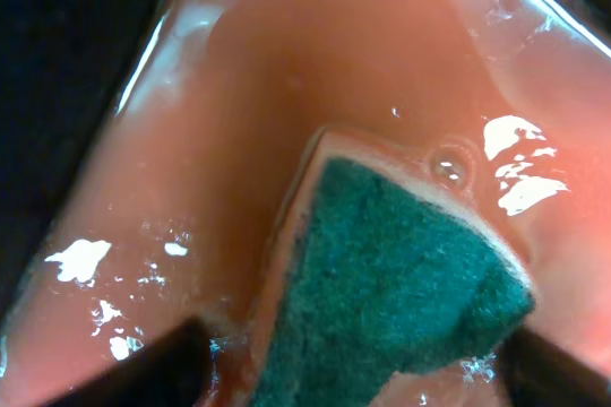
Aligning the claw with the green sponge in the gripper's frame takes 0.01m right and 0.02m up.
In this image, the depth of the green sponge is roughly 0.08m.
